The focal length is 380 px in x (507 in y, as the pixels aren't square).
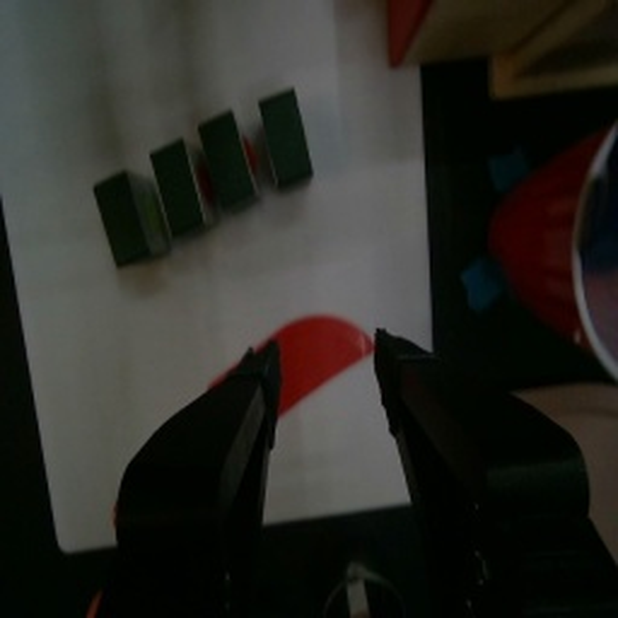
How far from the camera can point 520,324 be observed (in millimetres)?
255

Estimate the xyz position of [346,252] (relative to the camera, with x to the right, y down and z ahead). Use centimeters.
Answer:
(2.3, -2.8, 24.5)

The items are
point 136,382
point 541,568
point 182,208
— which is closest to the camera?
point 541,568

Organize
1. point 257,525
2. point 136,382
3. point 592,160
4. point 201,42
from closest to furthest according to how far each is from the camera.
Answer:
point 257,525 → point 592,160 → point 201,42 → point 136,382

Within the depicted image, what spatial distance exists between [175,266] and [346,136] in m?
0.125

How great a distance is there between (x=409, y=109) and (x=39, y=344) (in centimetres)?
26.3

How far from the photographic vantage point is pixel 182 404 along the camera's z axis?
252 mm

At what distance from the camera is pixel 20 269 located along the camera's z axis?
0.238 meters

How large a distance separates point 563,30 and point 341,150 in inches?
4.73

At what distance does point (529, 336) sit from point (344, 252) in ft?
0.446

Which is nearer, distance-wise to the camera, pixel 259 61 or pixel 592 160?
pixel 592 160

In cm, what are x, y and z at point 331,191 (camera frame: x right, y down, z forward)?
(1.3, -5.6, 24.0)

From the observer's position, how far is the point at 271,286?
245 millimetres

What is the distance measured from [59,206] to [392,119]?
21.3cm

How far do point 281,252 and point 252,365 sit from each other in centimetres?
13.2

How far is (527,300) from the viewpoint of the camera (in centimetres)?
20.5

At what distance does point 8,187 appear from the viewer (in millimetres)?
232

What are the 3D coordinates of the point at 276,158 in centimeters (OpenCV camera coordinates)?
(-1.9, -6.2, 20.6)

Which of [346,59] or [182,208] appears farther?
[346,59]

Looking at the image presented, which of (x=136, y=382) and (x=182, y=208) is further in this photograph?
(x=136, y=382)

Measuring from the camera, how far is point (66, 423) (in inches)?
9.87

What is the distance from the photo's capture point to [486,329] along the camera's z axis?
255 millimetres

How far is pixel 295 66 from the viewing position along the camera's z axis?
9.06 inches
